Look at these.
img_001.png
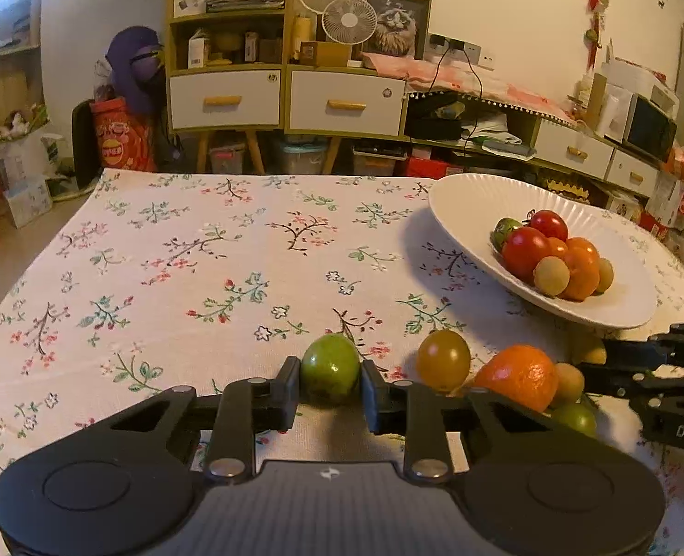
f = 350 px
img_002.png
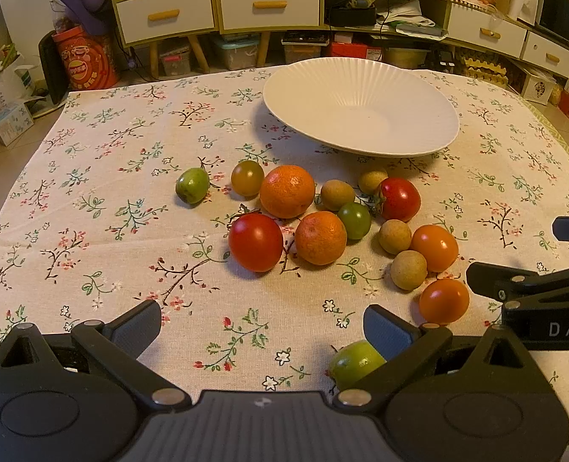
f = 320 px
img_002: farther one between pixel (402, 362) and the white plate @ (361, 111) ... white plate @ (361, 111)
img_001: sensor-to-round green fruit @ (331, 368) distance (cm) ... 14.0
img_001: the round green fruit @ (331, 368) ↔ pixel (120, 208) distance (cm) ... 27.1
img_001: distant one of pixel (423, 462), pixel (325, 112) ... pixel (325, 112)
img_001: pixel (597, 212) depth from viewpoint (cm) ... 40.4
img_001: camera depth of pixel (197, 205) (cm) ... 28.8
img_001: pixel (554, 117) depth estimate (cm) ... 102.4
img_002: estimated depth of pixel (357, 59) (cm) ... 36.3
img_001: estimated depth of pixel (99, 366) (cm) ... 14.6
